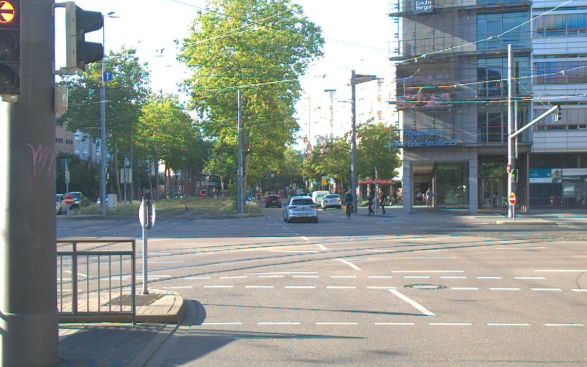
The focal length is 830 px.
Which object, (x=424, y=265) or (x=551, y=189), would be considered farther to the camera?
(x=551, y=189)

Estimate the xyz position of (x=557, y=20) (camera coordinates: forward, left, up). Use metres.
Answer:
(59.75, -19.21, 11.25)

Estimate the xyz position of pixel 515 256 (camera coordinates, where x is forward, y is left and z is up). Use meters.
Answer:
(20.06, -5.43, -1.71)

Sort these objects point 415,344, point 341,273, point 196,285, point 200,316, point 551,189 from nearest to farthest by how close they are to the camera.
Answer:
point 415,344 < point 200,316 < point 196,285 < point 341,273 < point 551,189

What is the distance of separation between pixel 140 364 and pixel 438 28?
193 feet

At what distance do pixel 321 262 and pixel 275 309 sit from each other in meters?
7.86

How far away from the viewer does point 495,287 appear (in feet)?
45.7

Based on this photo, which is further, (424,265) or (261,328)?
(424,265)

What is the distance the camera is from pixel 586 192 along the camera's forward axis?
6116 cm

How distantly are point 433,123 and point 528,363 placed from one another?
183 feet

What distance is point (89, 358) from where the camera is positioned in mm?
7817

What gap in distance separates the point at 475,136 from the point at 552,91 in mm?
6461

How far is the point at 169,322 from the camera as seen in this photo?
10.1 metres

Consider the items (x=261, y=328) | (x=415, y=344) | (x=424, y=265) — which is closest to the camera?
(x=415, y=344)

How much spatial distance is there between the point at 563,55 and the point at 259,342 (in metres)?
55.9

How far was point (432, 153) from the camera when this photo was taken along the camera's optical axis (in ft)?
209

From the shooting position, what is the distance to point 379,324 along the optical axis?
10.2 meters

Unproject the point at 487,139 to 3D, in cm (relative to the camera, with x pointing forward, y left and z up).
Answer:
(6244, -1470, 317)

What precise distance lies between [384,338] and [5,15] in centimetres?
488

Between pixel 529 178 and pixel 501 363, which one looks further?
pixel 529 178

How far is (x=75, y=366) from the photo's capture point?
7.53 metres

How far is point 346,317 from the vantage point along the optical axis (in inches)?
416

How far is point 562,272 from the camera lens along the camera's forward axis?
53.6ft
